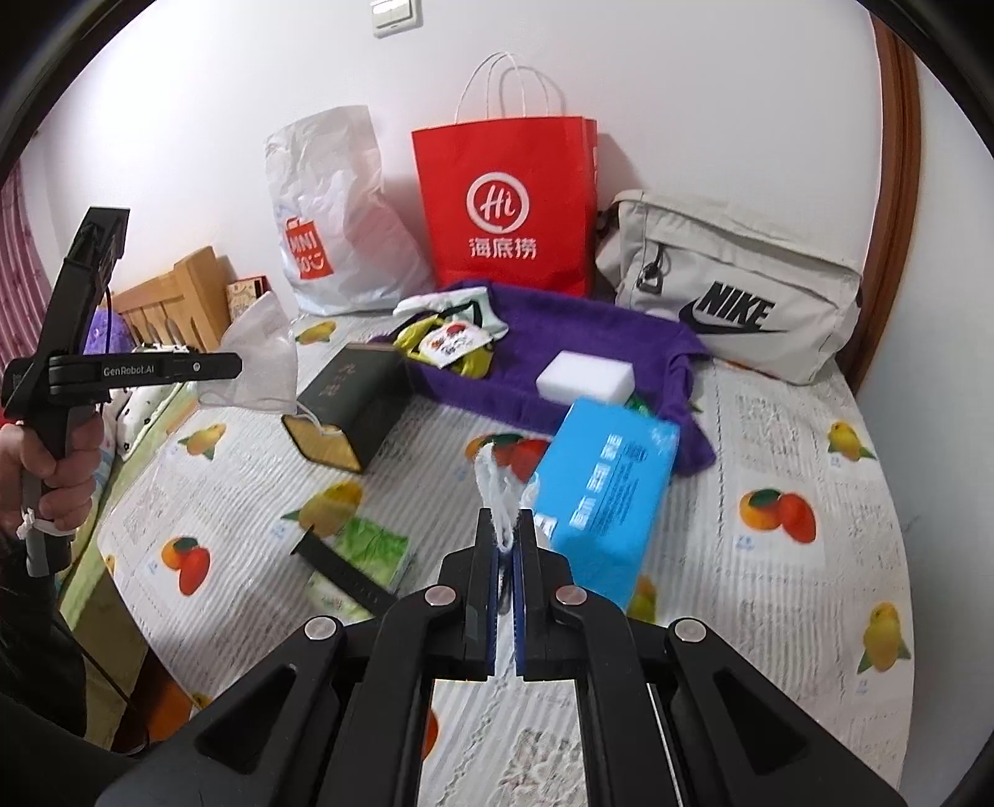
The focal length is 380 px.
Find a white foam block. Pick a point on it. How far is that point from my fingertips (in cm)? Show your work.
Where the fingertips would meet: pixel (508, 527), depth ≈ 12.9 cm
White foam block: pixel (571, 377), depth ≈ 35.0 cm
Forward = object depth - fingertip depth = 35.0 - 12.9 = 22.1 cm
Right of the fingertips ≈ 6.0 cm
Down from the fingertips ≈ -7.8 cm
Total distance = √(forward² + right² + down²) = √(22.1² + 6.0² + (-7.8)²) = 24.2 cm
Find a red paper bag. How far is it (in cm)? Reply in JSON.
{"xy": [509, 189], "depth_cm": 42.5}
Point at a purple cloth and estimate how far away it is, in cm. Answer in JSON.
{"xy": [547, 323], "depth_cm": 49.3}
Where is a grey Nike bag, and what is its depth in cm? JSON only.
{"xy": [775, 306], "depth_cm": 35.1}
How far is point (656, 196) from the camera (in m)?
0.366
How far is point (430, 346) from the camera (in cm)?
40.0
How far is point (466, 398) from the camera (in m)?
0.374
